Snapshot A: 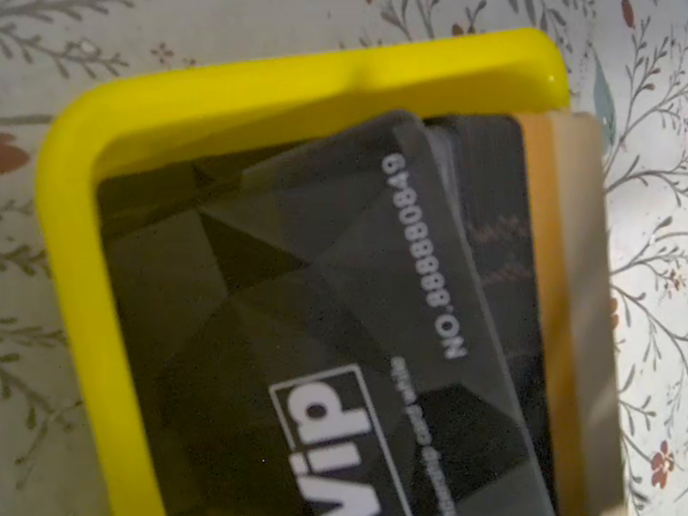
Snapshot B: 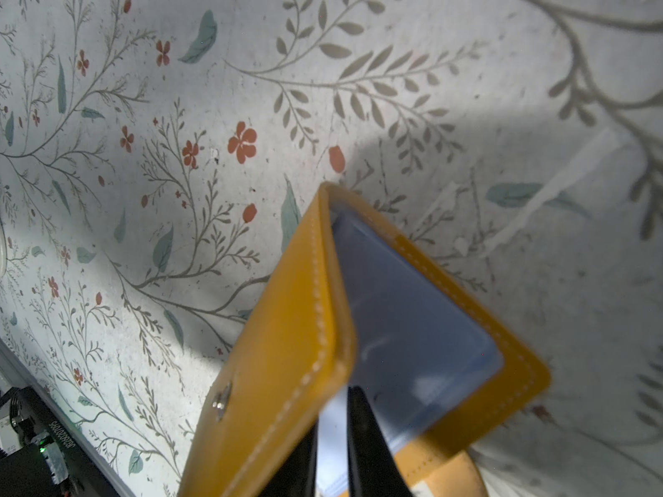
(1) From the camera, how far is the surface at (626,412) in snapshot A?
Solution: 22.5 centimeters
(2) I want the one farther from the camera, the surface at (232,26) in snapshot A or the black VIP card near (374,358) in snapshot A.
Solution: the surface at (232,26) in snapshot A
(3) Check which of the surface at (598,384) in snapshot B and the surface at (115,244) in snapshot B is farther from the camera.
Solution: the surface at (115,244) in snapshot B
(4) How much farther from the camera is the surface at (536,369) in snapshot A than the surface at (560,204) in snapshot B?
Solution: 2.9 centimeters
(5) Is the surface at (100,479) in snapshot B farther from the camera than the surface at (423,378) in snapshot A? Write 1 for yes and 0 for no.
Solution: 1
